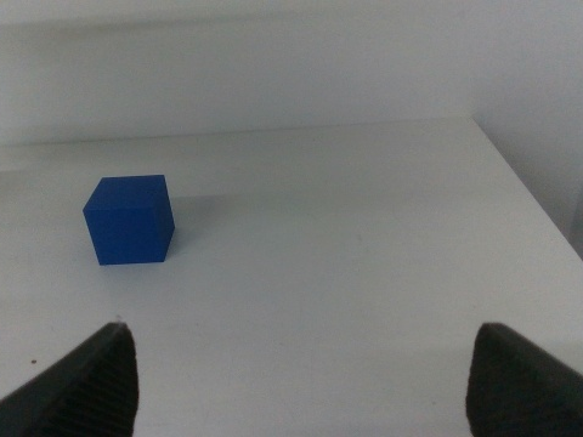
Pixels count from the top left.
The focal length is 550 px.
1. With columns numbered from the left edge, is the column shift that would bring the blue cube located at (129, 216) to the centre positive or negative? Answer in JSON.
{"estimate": "positive"}
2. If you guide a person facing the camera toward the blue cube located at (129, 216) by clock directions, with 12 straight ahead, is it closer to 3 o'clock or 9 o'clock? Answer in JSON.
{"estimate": "3 o'clock"}
